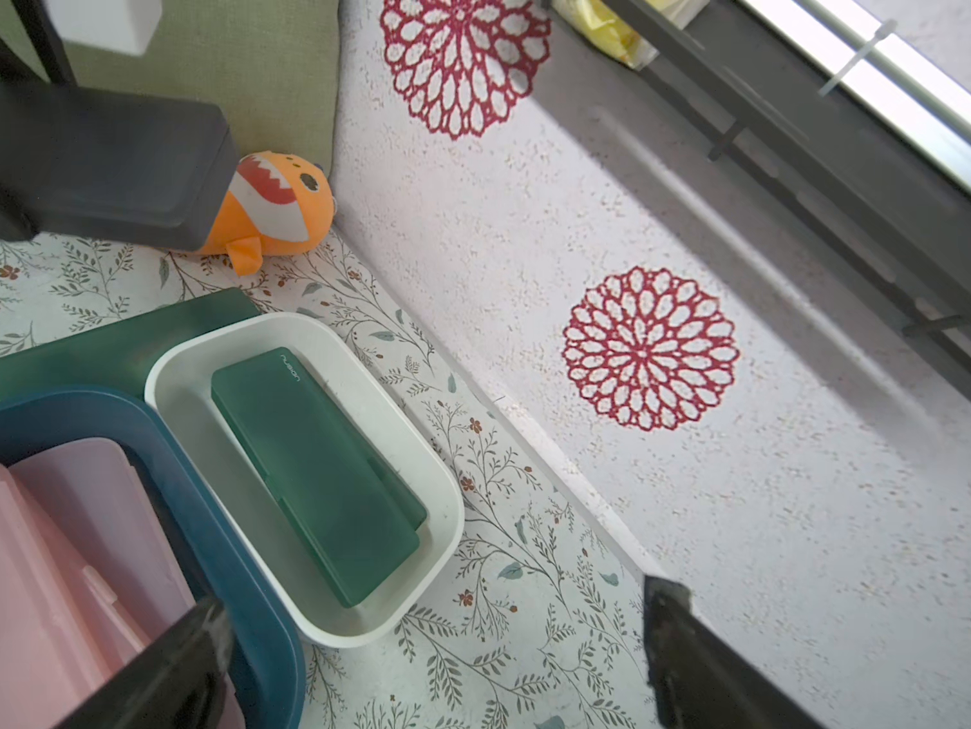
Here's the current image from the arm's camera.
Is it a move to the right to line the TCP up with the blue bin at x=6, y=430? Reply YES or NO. NO
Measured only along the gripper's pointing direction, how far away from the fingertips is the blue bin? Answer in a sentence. The forward distance from the fingertips along the gripper's axis to the blue bin is 152 millimeters.
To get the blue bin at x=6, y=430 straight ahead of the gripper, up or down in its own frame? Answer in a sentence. To aim directly at the blue bin at x=6, y=430, the end effector must shift, in its own frame, down.
